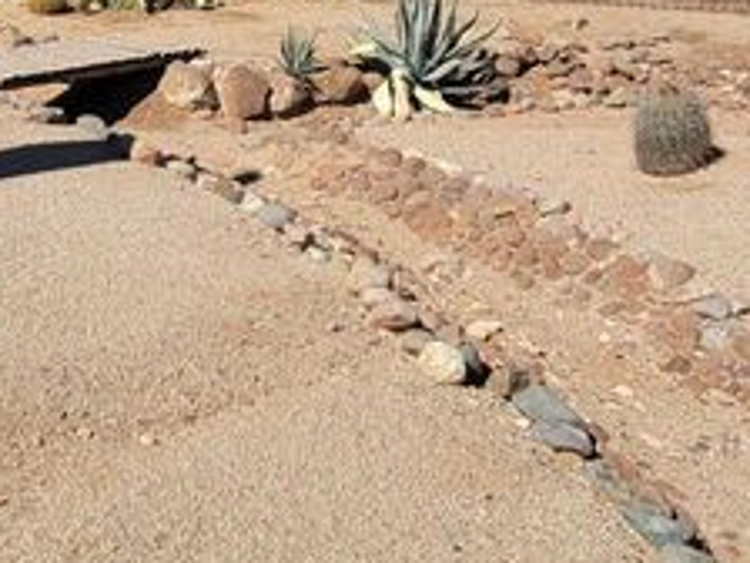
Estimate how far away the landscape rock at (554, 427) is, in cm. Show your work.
Endpoints: (516, 388), (590, 461)
Actual size: about 38.6 cm
Size in the image = sqrt((590 - 516)^2 + (461 - 388)^2) = 104 px
Focal length: about 1300 px
Depth = focal length * actual size / size in the image = 1300 * 38.6 / 104 = 482.5 cm
